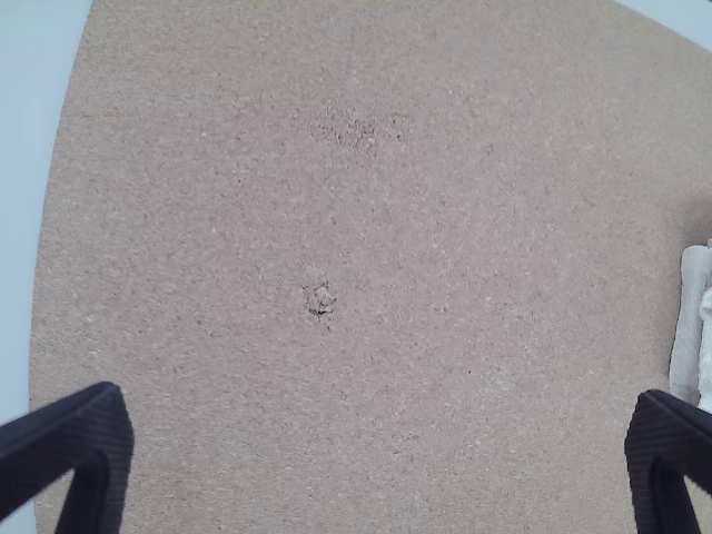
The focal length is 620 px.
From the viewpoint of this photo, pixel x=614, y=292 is 11.5 in away.
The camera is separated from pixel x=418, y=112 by 10.3 in.
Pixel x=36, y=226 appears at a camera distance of 8.3 in.
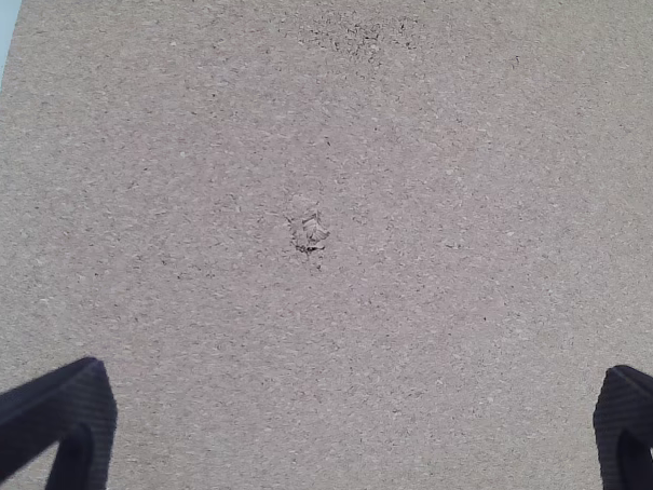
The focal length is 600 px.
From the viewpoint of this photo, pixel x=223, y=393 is 7.7 in away.
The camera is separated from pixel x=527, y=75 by 8.3 in.
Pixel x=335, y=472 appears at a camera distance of 8.1 in.
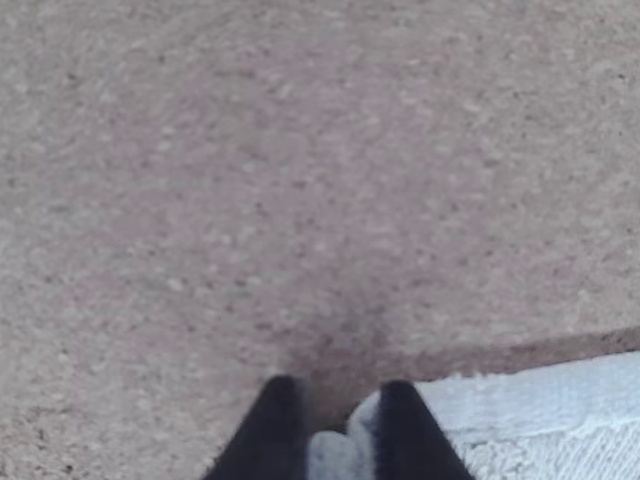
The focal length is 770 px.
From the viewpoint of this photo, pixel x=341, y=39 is 3.6 in away.
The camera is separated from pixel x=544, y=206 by 3.8 in.
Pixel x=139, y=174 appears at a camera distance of 3.7 in.
